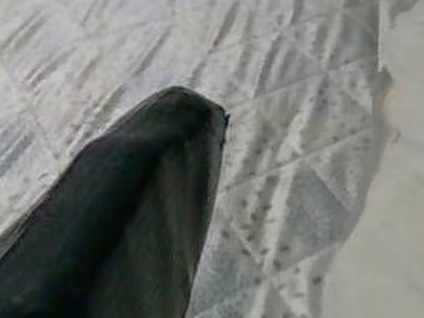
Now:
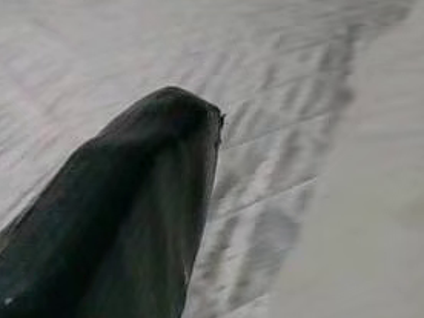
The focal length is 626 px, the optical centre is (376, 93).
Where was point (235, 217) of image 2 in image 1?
[273, 176]
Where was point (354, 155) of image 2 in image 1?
[405, 191]
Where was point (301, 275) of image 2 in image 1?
[361, 311]
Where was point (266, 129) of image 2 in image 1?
[297, 76]
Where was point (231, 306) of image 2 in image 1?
[274, 270]
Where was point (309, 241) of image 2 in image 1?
[366, 275]
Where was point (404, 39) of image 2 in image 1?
out of view
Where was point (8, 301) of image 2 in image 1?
on the gripper
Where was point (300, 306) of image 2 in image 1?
out of view
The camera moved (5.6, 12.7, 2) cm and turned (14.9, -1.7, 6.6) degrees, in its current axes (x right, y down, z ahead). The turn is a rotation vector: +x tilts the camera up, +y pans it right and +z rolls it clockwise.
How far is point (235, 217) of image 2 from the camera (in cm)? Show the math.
Same point in image 1: (273, 176)
Lens distortion: small
Corrected for the turn = (273, 176) rotated by (-14.9, 1.7, -6.6) degrees = (306, 362)
Disparity in y = 362 − 217 = 145 px
Pixels from centre = 362 − 93 = 269 px
Depth = (focal length × move down − pixels from centre × move ahead) / disparity = (626 × 12.7 − 269 × 2) / 145 = (7950.2 − 538) / 145 = 7412.2 / 145 = 51.1 cm
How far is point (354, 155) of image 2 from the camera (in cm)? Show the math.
Same point in image 1: (405, 191)
Lens distortion: small
Corrected for the turn = (405, 191) rotated by (-14.9, 1.7, -6.6) degrees = (449, 363)
Disparity in y = 363 − 155 = 208 px
Pixels from centre = 363 − 93 = 270 px
Depth = (focal length × move down − pixels from centre × move ahead) / disparity = (626 × 12.7 − 270 × 2) / 208 = (7950.2 − 540) / 208 = 7410.2 / 208 = 35.6 cm
